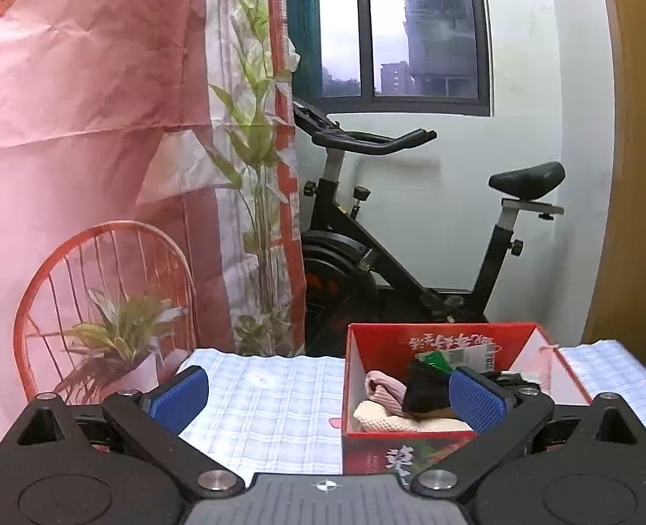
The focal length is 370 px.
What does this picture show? It shows an open gripper in front of a red box of fabric items on a checked cloth, with an exercise bike and a printed pink curtain behind.
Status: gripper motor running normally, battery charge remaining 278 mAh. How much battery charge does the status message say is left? The status message says 278 mAh of charge is left.
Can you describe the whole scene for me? A black gripper with blue pads reaches over a surface covered with a pale blue and white checked cloth, where an open red box holds folded fabric items. Behind it, a black exercise bike stands under a window against a white wall. On the left hangs a pink curtain printed with a chair, a potted plant and tall green stems.
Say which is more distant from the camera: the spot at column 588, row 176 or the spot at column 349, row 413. the spot at column 588, row 176
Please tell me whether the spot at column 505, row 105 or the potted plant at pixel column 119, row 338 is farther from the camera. the spot at column 505, row 105
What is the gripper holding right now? Nothing, its jaws are open.
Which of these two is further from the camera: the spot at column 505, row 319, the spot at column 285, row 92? the spot at column 505, row 319
